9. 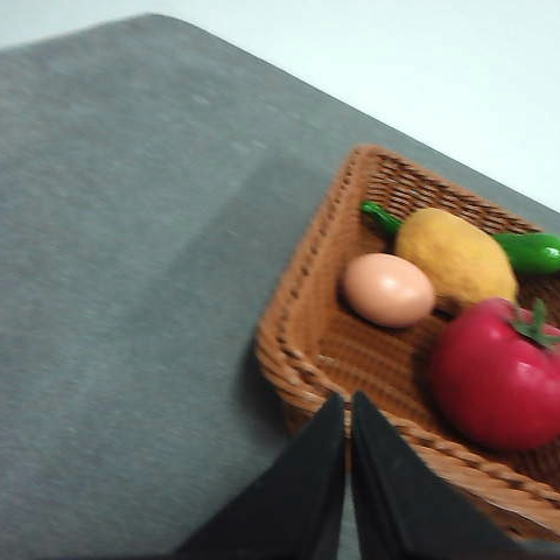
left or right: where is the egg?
Right.
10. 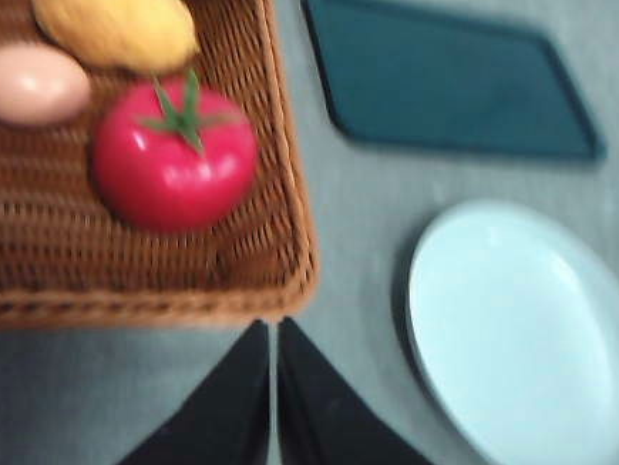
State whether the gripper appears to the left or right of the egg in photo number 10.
Right.
